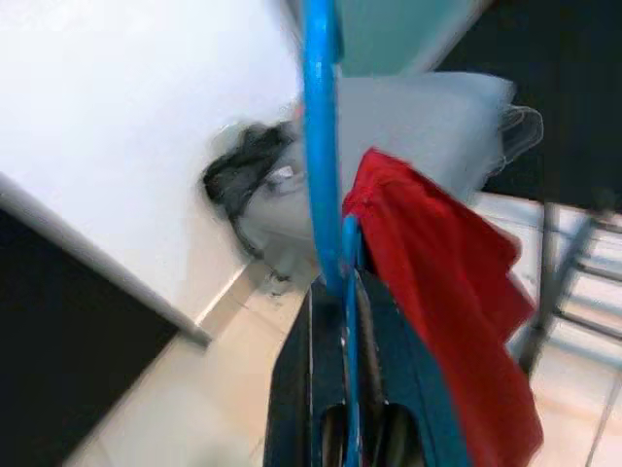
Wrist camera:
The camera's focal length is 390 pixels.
the surface at <215, 155> observed depth	43.7 in
the surface at <94, 207> farther than the surface at <402, 450> by	34.0 in
the surface at <132, 254> depth value	39.9 in
dist the surface at <365, 346> to the surface at <323, 352>	0.3 in
range to the surface at <365, 346>	3.0 in
distance camera to the surface at <323, 352>	2.9 in
